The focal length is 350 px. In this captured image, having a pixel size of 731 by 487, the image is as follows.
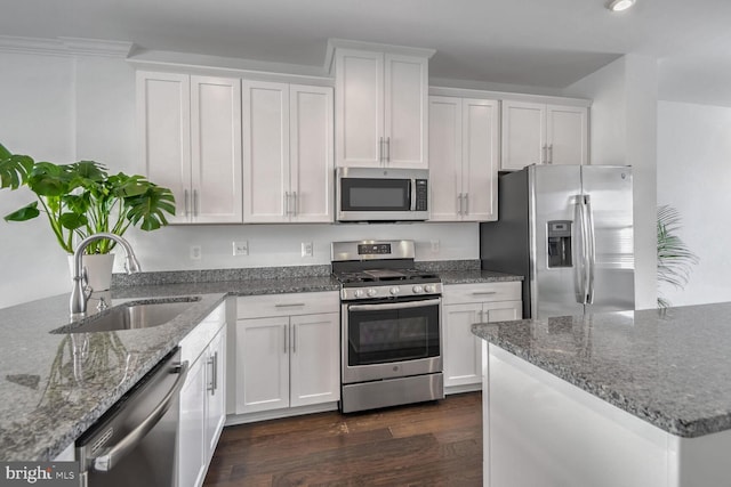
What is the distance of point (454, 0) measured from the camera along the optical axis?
6.95ft

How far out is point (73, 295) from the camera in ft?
5.08

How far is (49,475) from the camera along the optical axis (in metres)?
0.60

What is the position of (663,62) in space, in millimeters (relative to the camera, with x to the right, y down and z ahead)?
(2533, -1546, 2996)

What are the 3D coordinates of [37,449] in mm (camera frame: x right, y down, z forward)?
(-529, 333, 567)

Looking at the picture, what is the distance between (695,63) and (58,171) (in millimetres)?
4739

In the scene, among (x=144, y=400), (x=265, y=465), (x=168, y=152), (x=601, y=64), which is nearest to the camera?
(x=144, y=400)

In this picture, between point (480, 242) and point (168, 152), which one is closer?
point (168, 152)

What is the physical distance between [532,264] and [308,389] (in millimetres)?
1821

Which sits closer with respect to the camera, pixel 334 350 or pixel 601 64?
pixel 334 350

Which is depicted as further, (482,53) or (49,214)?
(482,53)

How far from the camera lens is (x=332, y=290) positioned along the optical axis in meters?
2.40

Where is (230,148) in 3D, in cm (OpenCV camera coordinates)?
(-95, -67, 247)

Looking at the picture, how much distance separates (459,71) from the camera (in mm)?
3127

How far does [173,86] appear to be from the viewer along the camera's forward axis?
236 centimetres

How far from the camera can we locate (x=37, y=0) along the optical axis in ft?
6.73

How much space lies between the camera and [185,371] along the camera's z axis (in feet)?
4.14

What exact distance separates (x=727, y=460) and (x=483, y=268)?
2.68m

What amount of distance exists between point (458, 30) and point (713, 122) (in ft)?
12.2

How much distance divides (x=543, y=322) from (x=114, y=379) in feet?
4.19

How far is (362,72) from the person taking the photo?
258 centimetres

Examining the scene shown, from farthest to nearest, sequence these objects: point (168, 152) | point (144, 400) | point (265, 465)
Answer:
point (168, 152)
point (265, 465)
point (144, 400)

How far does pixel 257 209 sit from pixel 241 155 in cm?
39
